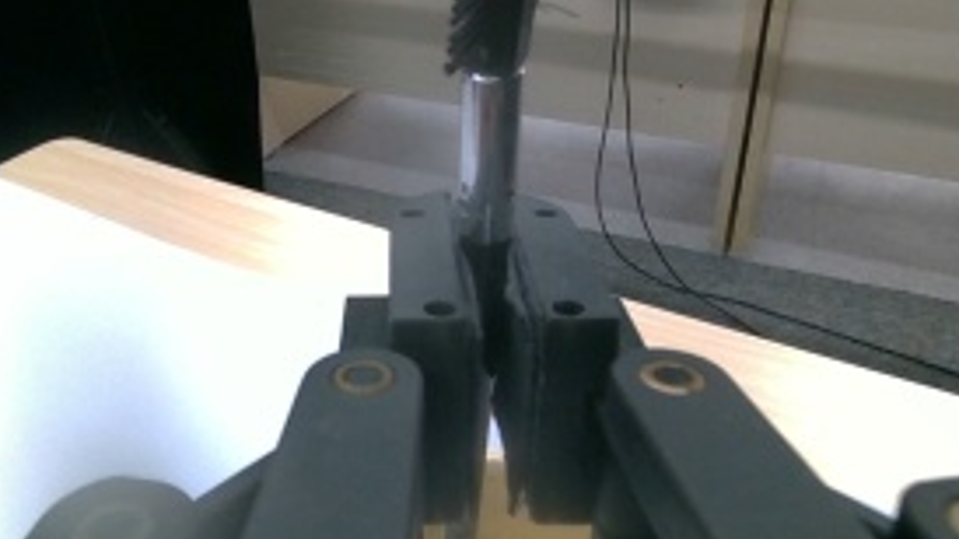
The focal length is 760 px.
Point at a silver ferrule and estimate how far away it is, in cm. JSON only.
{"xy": [488, 92], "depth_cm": 8.6}
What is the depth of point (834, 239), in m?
1.50
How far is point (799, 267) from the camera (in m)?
1.50
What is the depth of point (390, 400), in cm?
6.6
